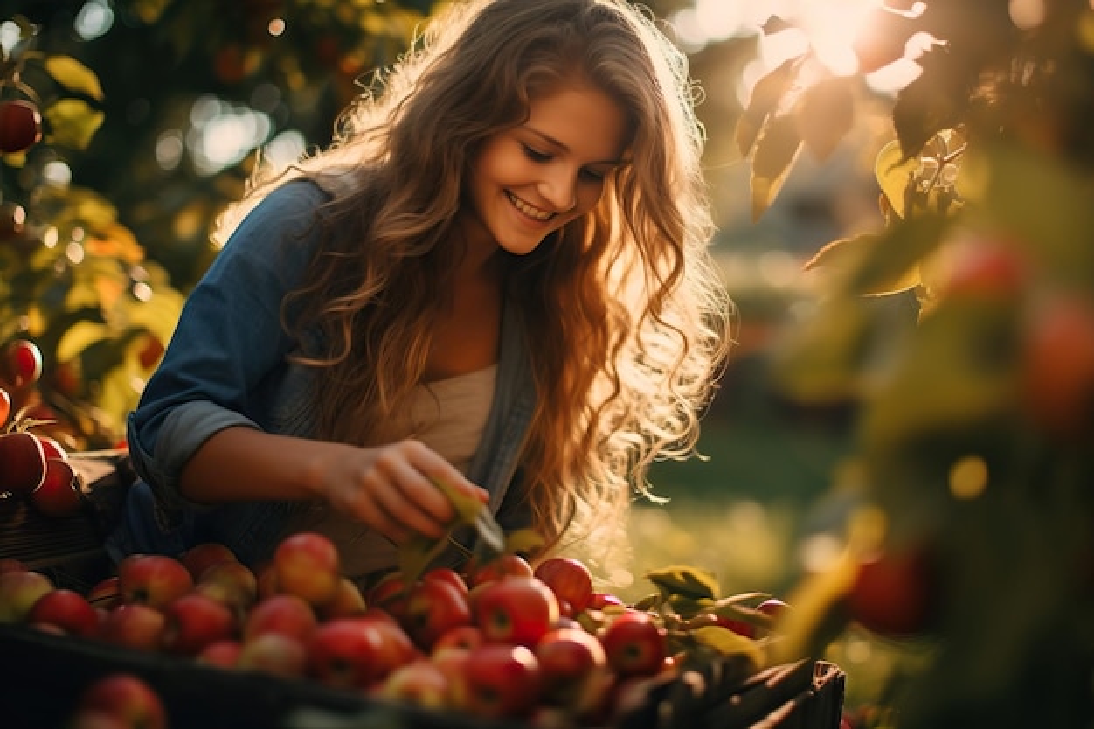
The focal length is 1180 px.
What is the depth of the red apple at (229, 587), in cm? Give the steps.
Endpoints: (202, 572), (254, 600)
True span ≈ 6.9 cm
Span in the image = √((254 - 202)² + (600 - 572)²) = 59 px
Depth = focal length × true span / span in the image = 1180 × 6.9 / 59 = 138.0 cm
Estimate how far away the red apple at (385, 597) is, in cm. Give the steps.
Endpoints: (396, 571), (396, 618)
True span ≈ 5.5 cm
Span in the image = 618 - 571 = 47 px
Depth = focal length × true span / span in the image = 1180 × 5.5 / 47 = 138.1 cm
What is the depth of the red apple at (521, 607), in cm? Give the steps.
Endpoints: (471, 607), (559, 608)
True span ≈ 9.3 cm
Span in the image = √((559 - 471)² + (608 - 607)²) = 88 px
Depth = focal length × true span / span in the image = 1180 × 9.3 / 88 = 124.7 cm
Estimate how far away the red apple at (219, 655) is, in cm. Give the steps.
Endpoints: (198, 653), (241, 653)
True span ≈ 4.3 cm
Span in the image = 241 - 198 = 43 px
Depth = focal length × true span / span in the image = 1180 × 4.3 / 43 = 118.0 cm
